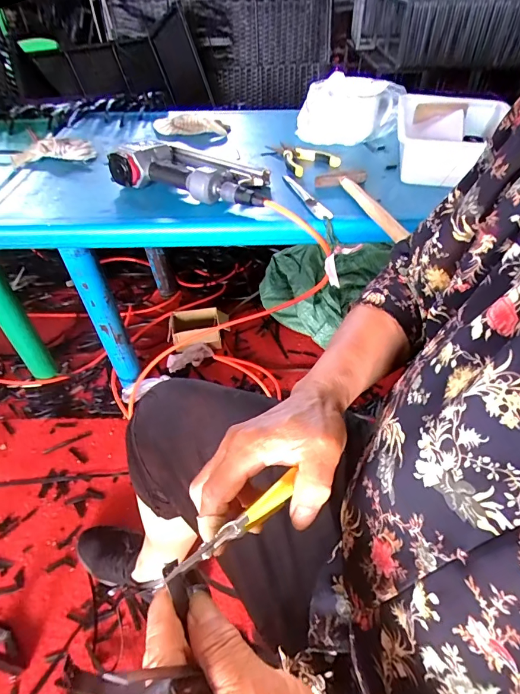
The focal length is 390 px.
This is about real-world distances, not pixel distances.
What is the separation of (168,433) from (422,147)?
0.63 m

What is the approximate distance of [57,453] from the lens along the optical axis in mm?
903

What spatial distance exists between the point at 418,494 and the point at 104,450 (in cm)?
83.5

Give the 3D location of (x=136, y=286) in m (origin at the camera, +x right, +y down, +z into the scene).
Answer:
(-0.439, -0.215, 1.406)

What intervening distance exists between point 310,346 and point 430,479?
3.096 ft

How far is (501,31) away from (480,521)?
181.0 centimetres

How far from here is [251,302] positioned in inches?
50.79

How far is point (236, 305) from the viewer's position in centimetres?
127.9

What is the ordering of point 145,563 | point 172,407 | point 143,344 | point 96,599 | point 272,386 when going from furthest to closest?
1. point 143,344
2. point 272,386
3. point 96,599
4. point 145,563
5. point 172,407

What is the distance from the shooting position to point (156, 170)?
0.69 meters

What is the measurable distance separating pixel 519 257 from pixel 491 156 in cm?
9.3

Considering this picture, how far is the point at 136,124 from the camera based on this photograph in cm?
101.6

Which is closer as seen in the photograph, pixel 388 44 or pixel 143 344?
pixel 143 344

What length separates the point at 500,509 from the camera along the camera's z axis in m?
0.17

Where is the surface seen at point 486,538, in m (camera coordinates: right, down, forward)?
(0.098, 0.083, 0.171)

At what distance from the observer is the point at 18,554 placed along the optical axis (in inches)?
29.80

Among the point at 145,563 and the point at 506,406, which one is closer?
the point at 506,406

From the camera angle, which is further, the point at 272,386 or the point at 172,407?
the point at 272,386

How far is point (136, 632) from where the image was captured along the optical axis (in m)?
0.67

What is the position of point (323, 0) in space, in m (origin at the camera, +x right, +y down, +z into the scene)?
(0.298, -1.619, 1.845)

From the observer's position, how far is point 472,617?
0.560ft

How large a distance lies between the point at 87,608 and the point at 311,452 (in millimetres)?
684

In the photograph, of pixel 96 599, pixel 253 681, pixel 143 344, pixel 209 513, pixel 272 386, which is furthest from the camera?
pixel 143 344
